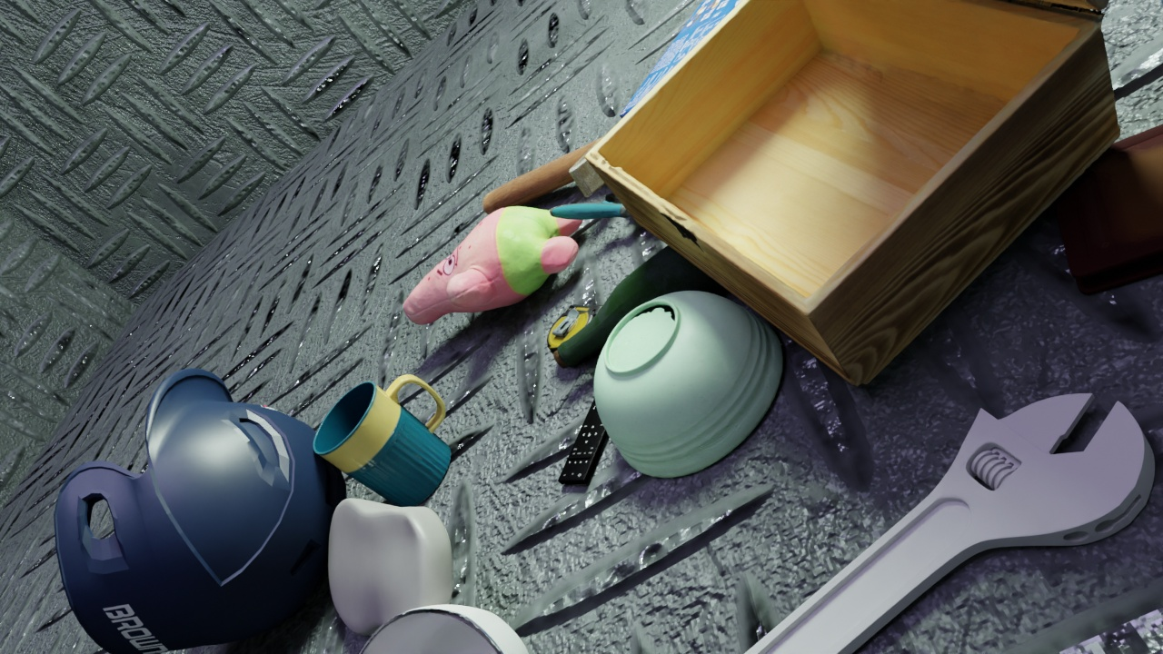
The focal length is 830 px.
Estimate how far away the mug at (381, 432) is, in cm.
80.8
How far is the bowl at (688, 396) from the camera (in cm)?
61.8
